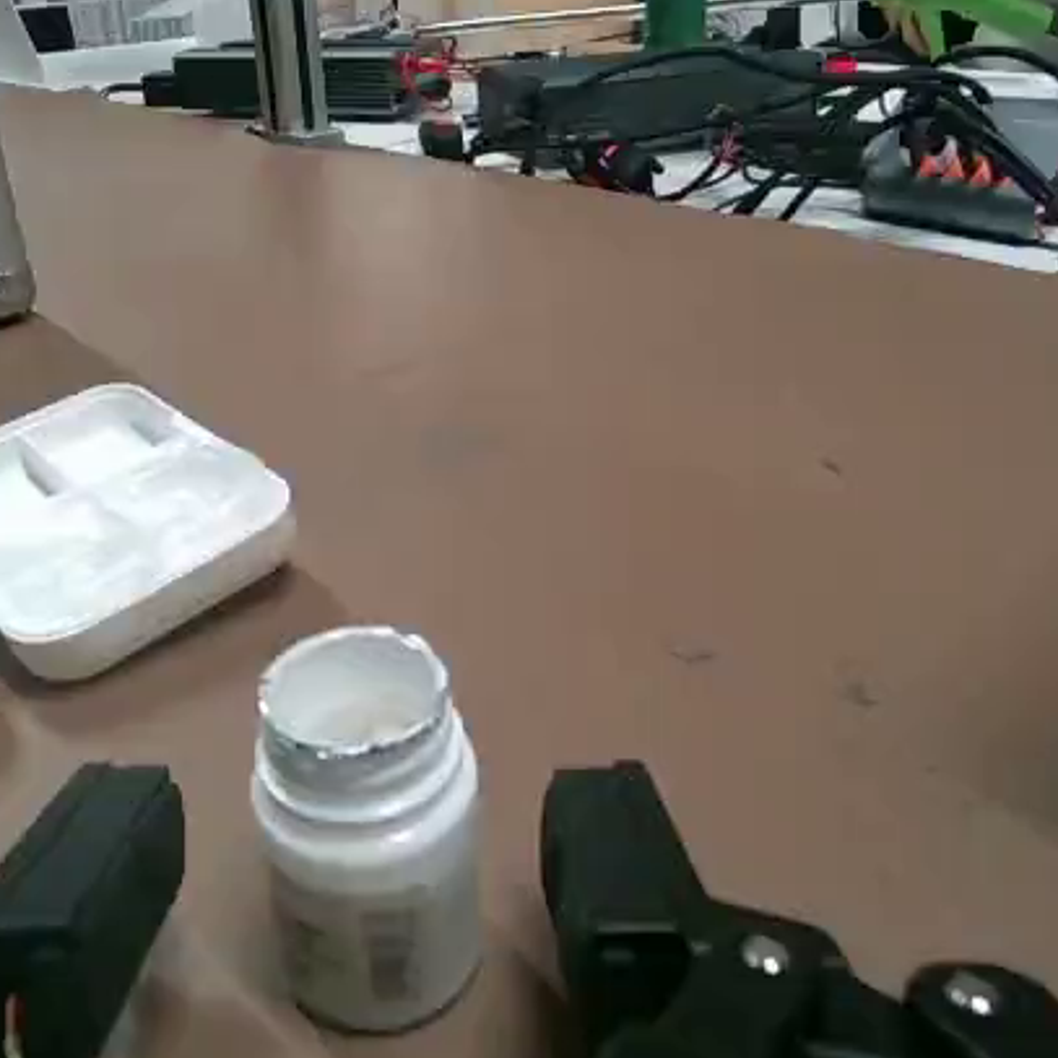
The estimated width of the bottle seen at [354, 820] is 0.03 meters.
